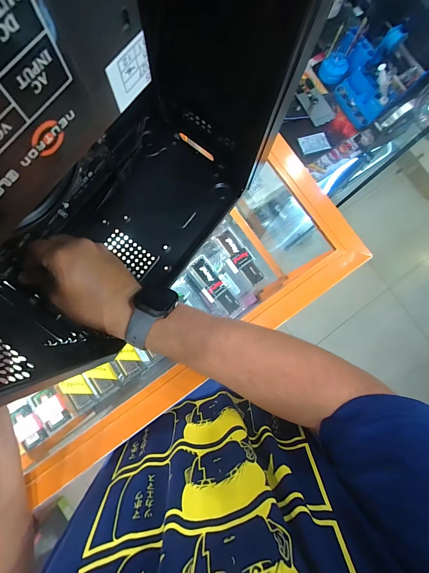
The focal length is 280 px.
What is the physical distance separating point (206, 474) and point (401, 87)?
40.36 inches

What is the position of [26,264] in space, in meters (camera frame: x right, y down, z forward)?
(-0.206, -0.024, 0.306)

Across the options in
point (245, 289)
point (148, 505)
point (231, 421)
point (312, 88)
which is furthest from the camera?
point (312, 88)

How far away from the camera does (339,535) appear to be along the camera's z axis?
7.15 inches

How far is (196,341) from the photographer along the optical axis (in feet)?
0.867

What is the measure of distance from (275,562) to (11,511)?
244mm

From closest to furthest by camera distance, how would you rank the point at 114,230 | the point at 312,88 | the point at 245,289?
the point at 114,230, the point at 245,289, the point at 312,88

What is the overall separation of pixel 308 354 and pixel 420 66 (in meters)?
0.890

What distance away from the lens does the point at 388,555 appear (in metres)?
0.163

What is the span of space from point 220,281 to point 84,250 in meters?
0.362

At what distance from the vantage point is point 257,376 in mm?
260

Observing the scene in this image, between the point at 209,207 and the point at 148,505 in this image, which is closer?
the point at 148,505

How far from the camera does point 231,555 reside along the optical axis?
0.189 metres

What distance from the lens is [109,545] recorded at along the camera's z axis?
0.207 m

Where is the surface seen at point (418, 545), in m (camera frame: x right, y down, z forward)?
(0.117, 0.148, 0.160)

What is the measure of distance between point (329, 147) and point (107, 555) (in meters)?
0.950

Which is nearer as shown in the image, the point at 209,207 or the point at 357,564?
the point at 357,564

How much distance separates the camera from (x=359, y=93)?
0.838 meters

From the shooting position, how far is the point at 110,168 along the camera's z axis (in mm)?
339

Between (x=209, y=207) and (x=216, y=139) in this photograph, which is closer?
(x=216, y=139)

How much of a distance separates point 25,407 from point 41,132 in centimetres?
64.7

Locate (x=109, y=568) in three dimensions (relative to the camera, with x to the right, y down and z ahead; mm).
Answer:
(-72, 193, 193)

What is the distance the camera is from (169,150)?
0.369m
